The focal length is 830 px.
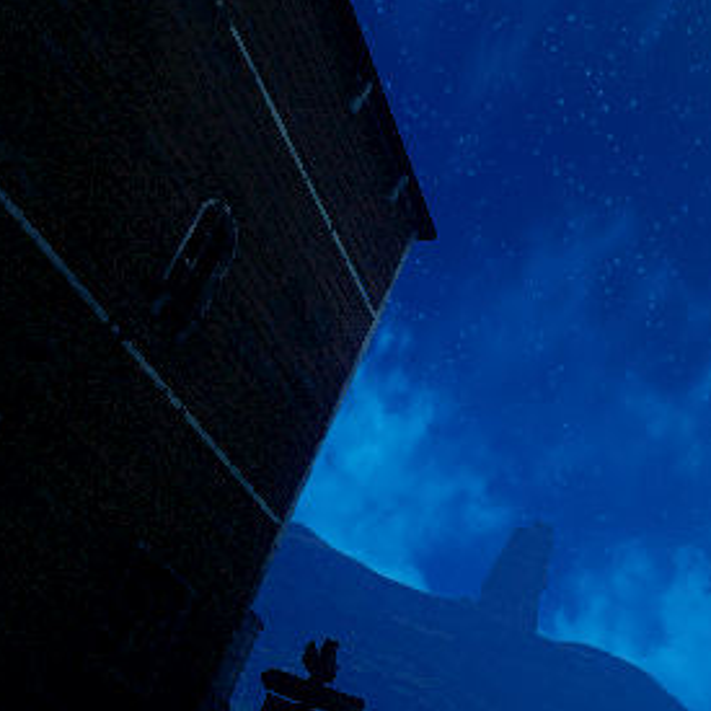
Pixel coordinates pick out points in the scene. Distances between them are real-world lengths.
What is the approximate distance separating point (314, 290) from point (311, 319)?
41 cm

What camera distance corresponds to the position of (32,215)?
793 cm

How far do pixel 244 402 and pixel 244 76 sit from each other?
4.05m

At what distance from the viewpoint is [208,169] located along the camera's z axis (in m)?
10.3

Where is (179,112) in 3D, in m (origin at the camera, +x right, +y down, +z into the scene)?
(-2.07, -2.72, 9.78)

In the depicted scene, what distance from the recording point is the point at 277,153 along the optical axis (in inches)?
455

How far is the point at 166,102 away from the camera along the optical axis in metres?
9.59

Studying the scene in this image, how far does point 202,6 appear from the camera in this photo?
33.1 ft

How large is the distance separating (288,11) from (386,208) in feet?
12.2

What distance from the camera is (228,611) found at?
36.3ft

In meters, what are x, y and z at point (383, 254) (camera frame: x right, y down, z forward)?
(0.35, -1.56, 14.36)

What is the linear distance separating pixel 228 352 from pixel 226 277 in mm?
948

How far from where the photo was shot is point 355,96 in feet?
43.0

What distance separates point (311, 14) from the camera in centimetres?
1208

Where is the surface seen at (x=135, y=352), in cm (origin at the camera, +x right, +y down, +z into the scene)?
(-252, -2, 924)

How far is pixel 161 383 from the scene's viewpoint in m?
9.65
